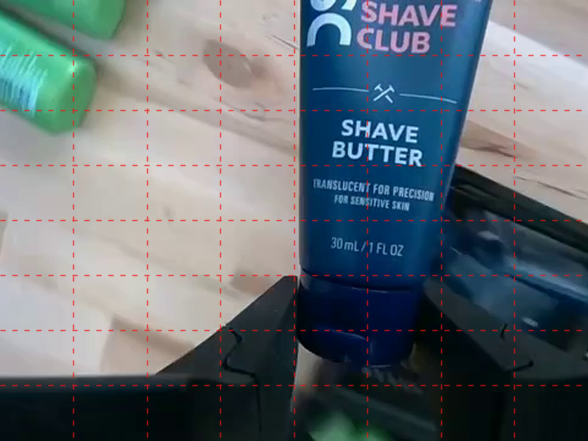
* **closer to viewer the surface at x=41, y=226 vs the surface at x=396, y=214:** The surface at x=396, y=214.
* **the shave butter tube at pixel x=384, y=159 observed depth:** 73 mm.
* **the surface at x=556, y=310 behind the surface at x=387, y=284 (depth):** 97 mm.
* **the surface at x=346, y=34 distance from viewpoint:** 69 mm.
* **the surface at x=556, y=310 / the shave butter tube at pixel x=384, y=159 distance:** 158 mm.
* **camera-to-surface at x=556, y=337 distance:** 182 mm.
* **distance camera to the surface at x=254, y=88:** 199 mm.
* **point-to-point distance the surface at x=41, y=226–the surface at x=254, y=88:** 142 mm.
